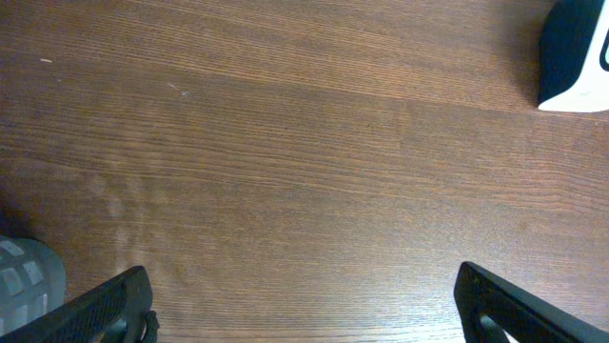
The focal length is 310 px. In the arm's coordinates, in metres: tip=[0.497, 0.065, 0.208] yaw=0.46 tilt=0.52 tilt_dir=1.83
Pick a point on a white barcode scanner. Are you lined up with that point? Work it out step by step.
White barcode scanner: at (574, 90)
Spot straight below the gripper: (279, 216)
Gap right in the picture ≈ 0.281 m
Gap up in the picture ≈ 0.126 m
Picture right, in the arm's axes = (cos(yaw), sin(yaw)) = (cos(0.46), sin(0.46)) = (0.896, 0.444)
Picture up, in the arm's axes = (-sin(yaw), cos(yaw)) = (-0.444, 0.896)
Move = gap right * picture right + gap up * picture up = 0.281 * (0.896, 0.444) + 0.126 * (-0.444, 0.896) = (0.196, 0.238) m
Target = tip + move = (0.497, 0.065) + (0.196, 0.238) = (0.693, 0.303) m
Length of the move = sqrt(0.196^2 + 0.238^2) = 0.308 m
Lined up (within 0.02 m)? 0.308 >= 0.02, so no
